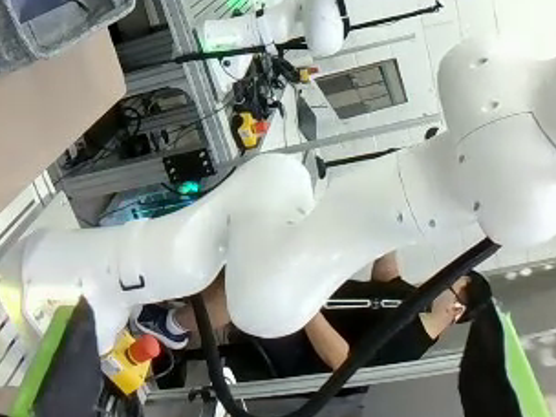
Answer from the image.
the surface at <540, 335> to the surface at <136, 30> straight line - 2.6 m
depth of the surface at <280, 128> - 2.4 m
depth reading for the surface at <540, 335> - 3.4 m
